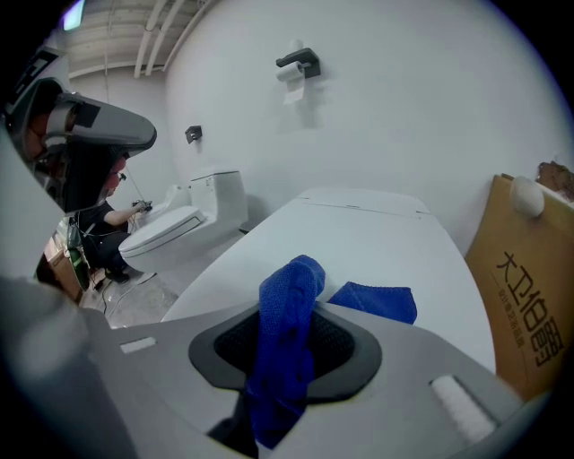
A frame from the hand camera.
The blue cloth located at (289, 342) vs the spot at pixel (346, 278): is the first one farther from the camera? (yes/no)
Answer:
No.
How far from the camera would you say the white toilet lid located at (377, 246) is (metres)? A rough figure will do.
Answer:
Estimated at 0.19 metres.
The spot at pixel (336, 189) vs the spot at pixel (177, 191): is the first one farther from the camera? (yes/no)
Answer:
No.
How far away does the spot at pixel (221, 185) sit from the point where this was shot (metres)? A rough figure will do.
Answer:
Maybe 0.64 metres.
Is the spot at pixel (234, 264) or is the spot at pixel (203, 249) the farther one from the camera?
Answer:
the spot at pixel (203, 249)
Depth estimate for the spot at pixel (165, 287), please. Report lengths in metres. A rough figure will do.
Answer:
Maybe 0.73 metres.
